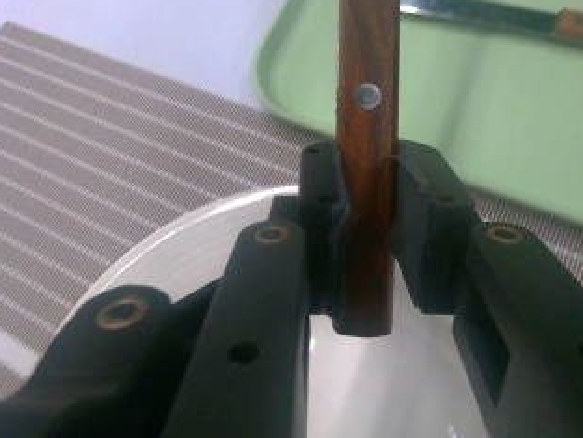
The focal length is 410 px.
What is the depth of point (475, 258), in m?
0.08
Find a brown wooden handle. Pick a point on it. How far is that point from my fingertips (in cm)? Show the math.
Where the fingertips would meet: at (356, 197), depth ≈ 10.8 cm
Brown wooden handle: at (362, 287), depth ≈ 10.4 cm
Ahead = object depth − fingertip depth = 10.4 − 10.8 = -0.4 cm
Right of the fingertips ≈ 0.1 cm
Down from the fingertips ≈ 2.3 cm
Distance = √(ahead² + right² + down²) = √((-0.4)² + 0.1² + 2.3²) = 2.3 cm
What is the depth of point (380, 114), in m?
0.10
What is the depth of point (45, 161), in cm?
21.8
